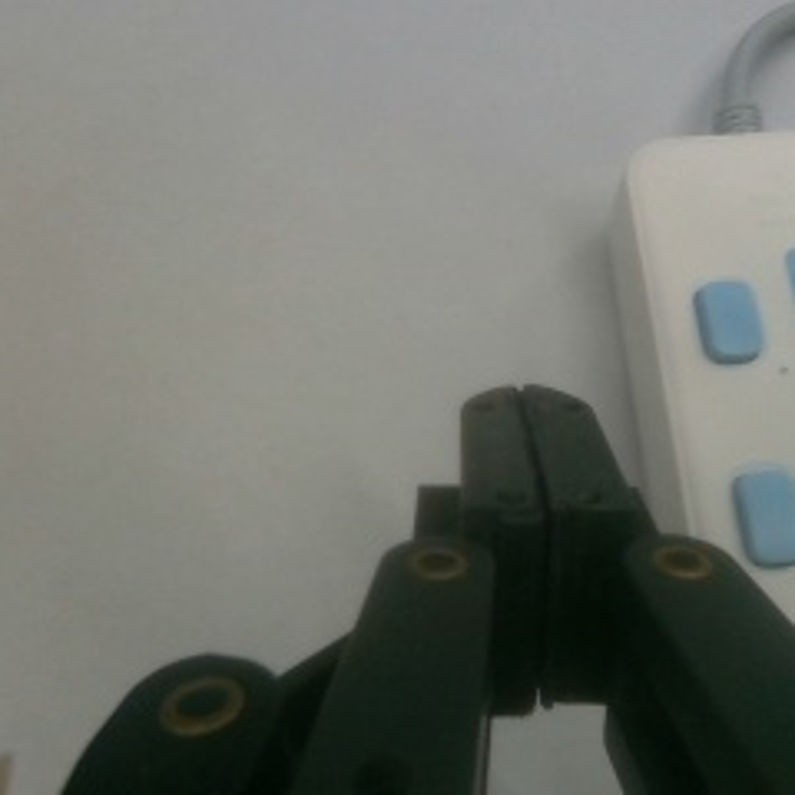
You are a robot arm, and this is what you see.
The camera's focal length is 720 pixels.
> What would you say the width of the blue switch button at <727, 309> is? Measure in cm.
1.2 cm
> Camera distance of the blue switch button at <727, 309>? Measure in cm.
15.0 cm
